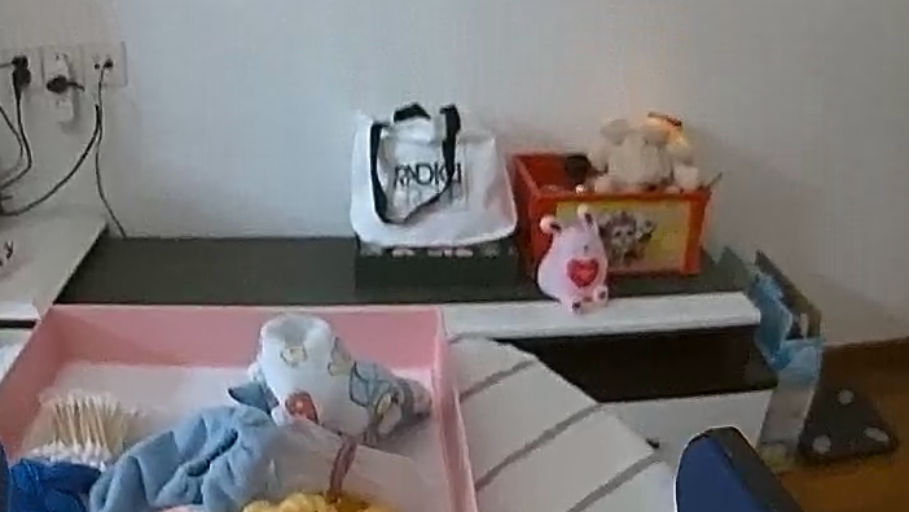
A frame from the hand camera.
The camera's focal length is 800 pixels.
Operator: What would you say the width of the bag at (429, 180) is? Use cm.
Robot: Approximately 27 cm
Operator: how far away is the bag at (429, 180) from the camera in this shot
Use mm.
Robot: Approximately 1388 mm
